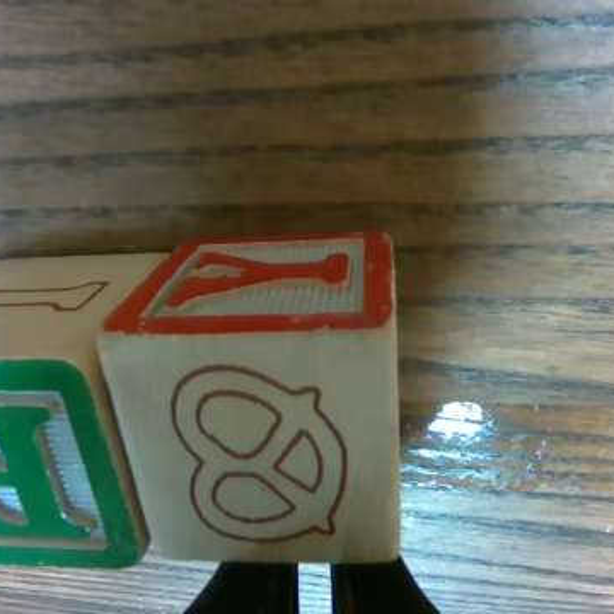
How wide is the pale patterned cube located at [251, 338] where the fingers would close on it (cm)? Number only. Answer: 2.8
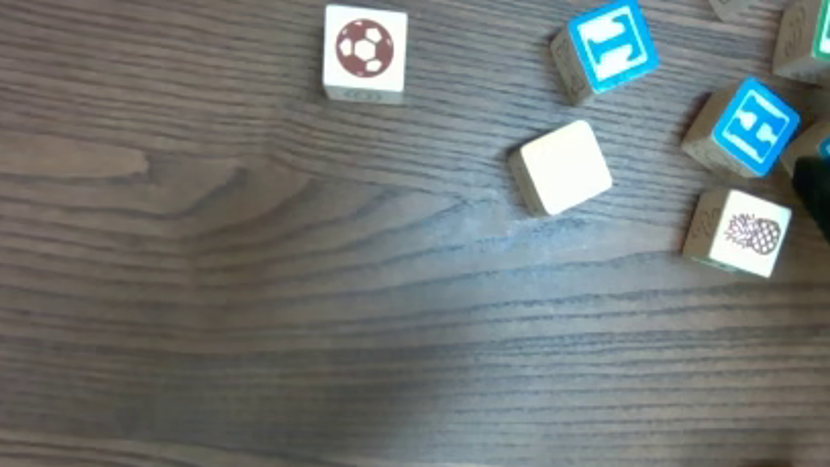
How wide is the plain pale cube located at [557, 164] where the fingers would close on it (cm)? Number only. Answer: 3.5
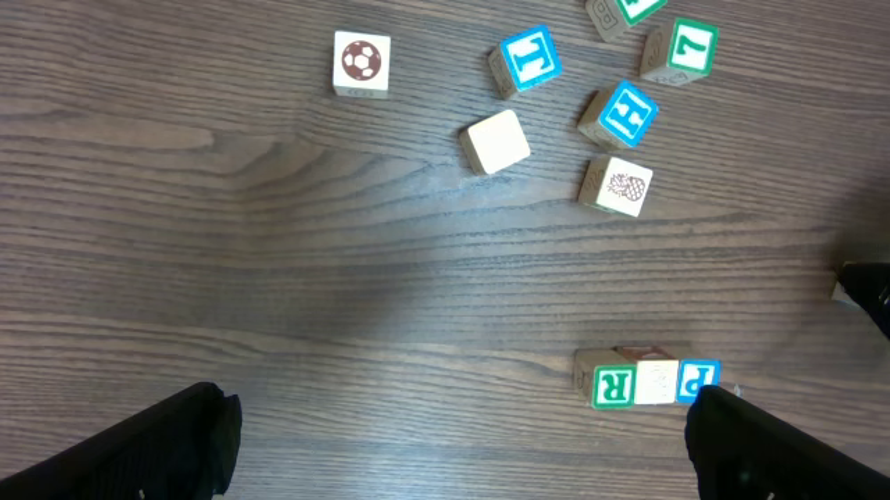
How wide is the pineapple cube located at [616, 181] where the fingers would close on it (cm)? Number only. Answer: 3.9
